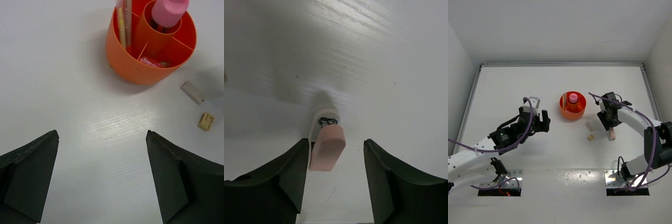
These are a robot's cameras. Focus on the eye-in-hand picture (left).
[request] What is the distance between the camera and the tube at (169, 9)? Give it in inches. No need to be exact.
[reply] 10 inches.
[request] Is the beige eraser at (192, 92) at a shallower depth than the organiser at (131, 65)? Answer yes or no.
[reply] No.
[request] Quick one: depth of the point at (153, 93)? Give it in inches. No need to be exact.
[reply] 15 inches.
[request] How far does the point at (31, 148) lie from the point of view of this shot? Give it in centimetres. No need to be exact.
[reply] 10 centimetres.
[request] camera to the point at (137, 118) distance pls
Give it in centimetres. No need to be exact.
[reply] 35 centimetres.
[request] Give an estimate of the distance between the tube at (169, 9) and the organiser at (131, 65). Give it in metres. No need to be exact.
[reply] 0.09 metres.
